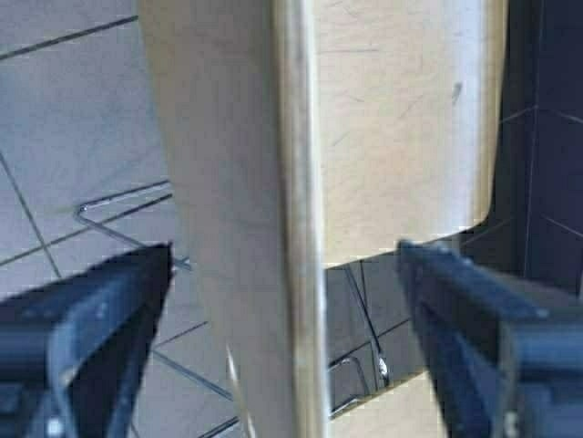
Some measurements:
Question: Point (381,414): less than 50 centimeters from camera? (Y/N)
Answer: N

